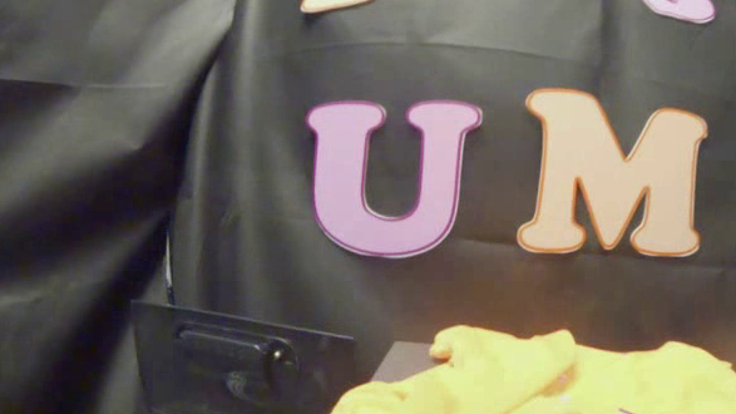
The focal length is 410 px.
camera to pixel (391, 78) distance pls
Answer in centimetres. Round it.
=> 68 centimeters
camera to pixel (276, 63) distance pls
Answer in centimetres. Round it.
=> 75 centimeters
camera to pixel (444, 220) distance pls
Answer in centimetres. Round it.
=> 64 centimeters
camera to pixel (336, 264) distance pls
Answer in centimetres. Round it.
=> 70 centimeters
camera to pixel (582, 104) distance pls
Answer in centimetres. Round it.
=> 57 centimeters
camera to pixel (626, 79) distance pls
Answer in centimetres. Round it.
=> 56 centimeters
is the camera less than 30 centimeters away from pixel (525, 275)
=> No
Can you measure pixel (276, 63) to pixel (444, 220)? Answer in centimetres. Round it.
=> 48 centimeters
